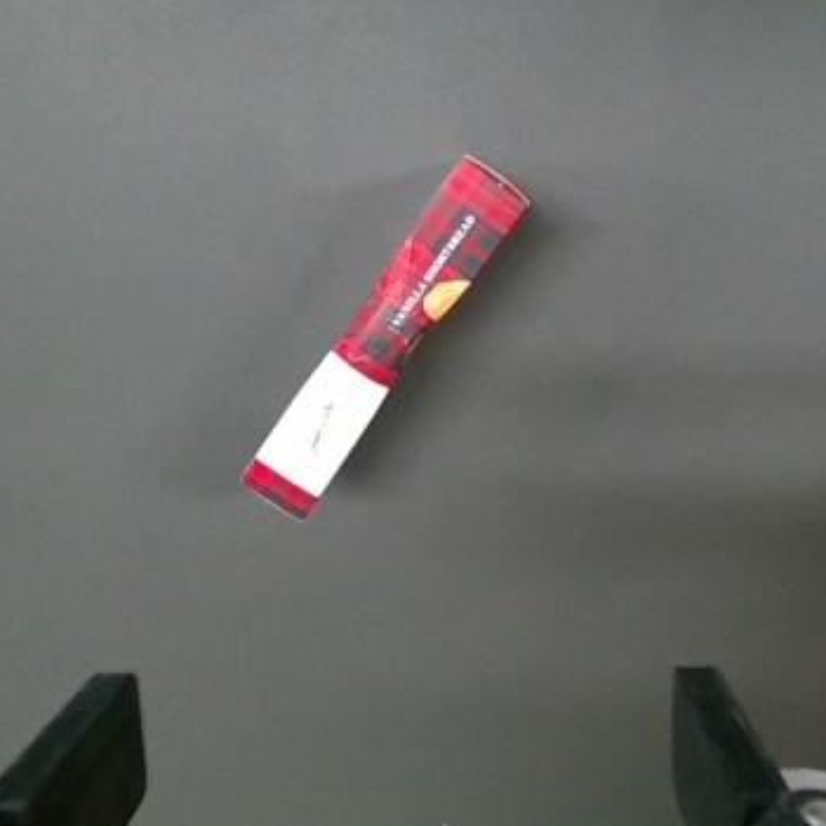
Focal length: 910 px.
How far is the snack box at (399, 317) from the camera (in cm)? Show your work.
True size ≈ 21.5 cm
Endpoints: (270, 502), (500, 174)
Size in pixels = √((500 - 270)² + (502 - 174)²) = 401 px
Depth = focal length × true size / size in pixels = 910 × 21.5 / 401 = 48.8 cm
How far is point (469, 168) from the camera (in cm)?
46.4
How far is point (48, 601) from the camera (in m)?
0.598
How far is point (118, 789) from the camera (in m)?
0.131
